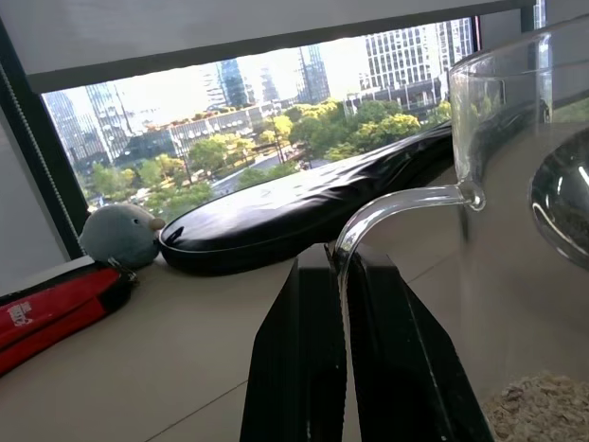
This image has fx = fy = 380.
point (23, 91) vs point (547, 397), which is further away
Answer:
Point (23, 91)
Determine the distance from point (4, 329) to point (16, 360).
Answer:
2.6cm
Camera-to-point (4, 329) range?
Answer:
25.5cm
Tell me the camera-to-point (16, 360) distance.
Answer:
24.5cm
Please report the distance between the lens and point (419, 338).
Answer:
6.3cm
